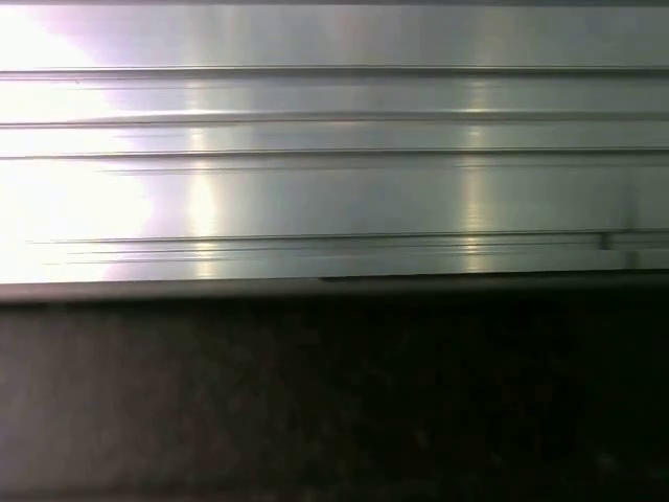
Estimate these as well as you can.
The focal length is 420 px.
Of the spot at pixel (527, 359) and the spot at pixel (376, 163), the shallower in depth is the spot at pixel (527, 359).
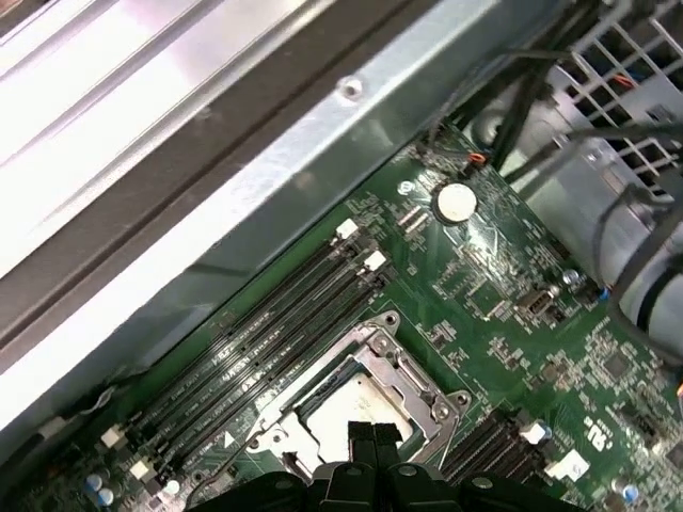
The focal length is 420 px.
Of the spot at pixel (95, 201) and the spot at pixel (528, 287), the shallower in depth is the spot at pixel (95, 201).
